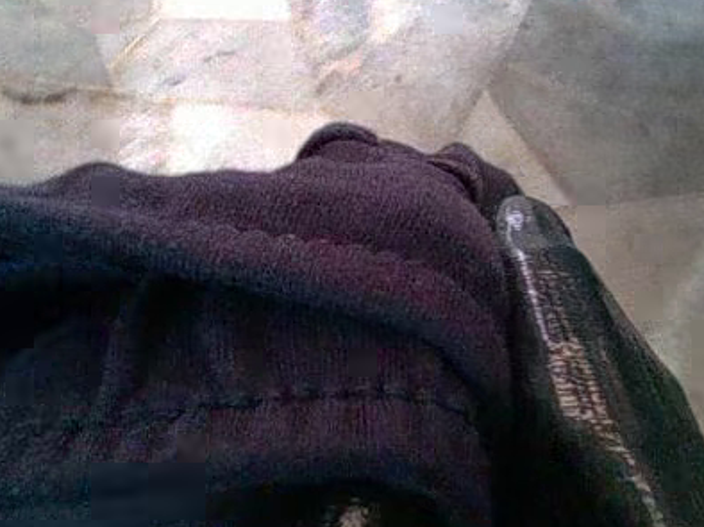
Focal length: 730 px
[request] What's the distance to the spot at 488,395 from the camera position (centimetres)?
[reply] I'd estimate 6 cm.
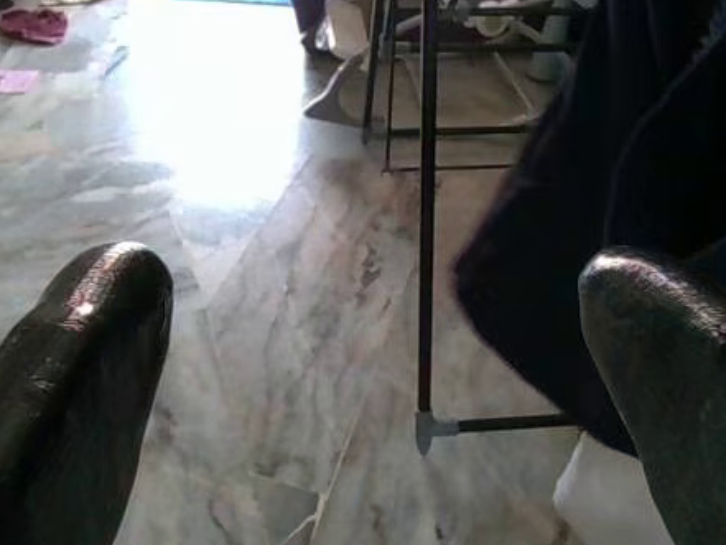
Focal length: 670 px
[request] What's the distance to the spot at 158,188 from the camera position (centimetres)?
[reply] I'd estimate 137 cm.
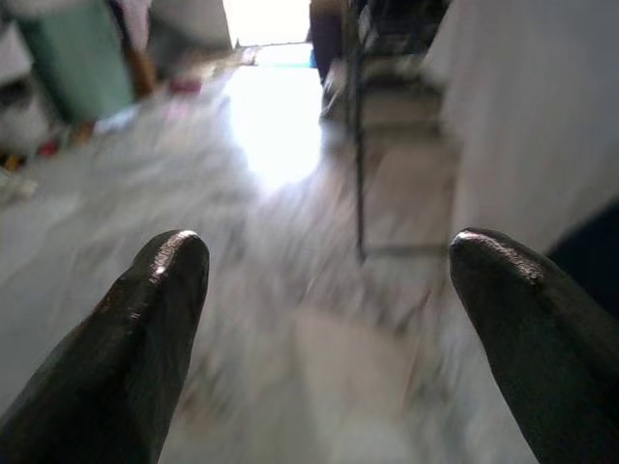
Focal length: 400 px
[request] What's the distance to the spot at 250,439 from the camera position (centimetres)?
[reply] I'd estimate 79 cm.
